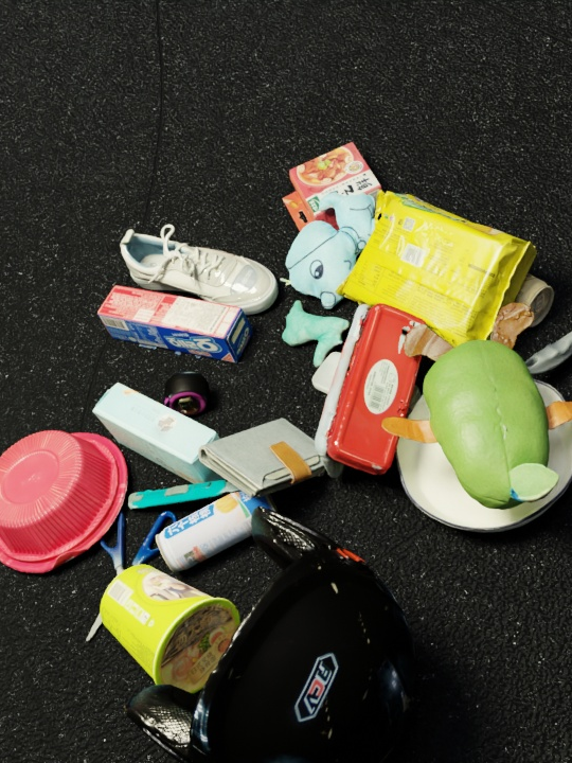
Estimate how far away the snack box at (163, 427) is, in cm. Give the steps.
Edge pixels: (92, 409), (216, 475)
Actual span: about 17.0 cm
Span in the image = sqrt((216 - 92)^2 + (475 - 409)^2) = 140 px
Focal length: about 970 px
Depth = focal length * actual span / span in the image = 970 * 17.0 / 140 = 117.8 cm
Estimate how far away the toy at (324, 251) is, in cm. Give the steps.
Edge pixels: (373, 196), (322, 306)
Actual span: about 16.2 cm
Span in the image = sqrt((373 - 322)^2 + (306 - 196)^2) = 121 px
Depth = focal length * actual span / span in the image = 970 * 16.2 / 121 = 129.9 cm
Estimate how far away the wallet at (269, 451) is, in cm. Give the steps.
Edge pixels: (214, 472), (313, 439)
Actual span: about 11.9 cm
Span in the image = sqrt((313 - 214)^2 + (472 - 439)^2) = 104 px
Depth = focal length * actual span / span in the image = 970 * 11.9 / 104 = 111.0 cm
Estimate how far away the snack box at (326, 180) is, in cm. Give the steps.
Edge pixels: (284, 205), (368, 165)
Actual span: about 13.2 cm
Span in the image = sqrt((368 - 284)^2 + (205 - 165)^2) = 93 px
Depth = focal length * actual span / span in the image = 970 * 13.2 / 93 = 137.7 cm
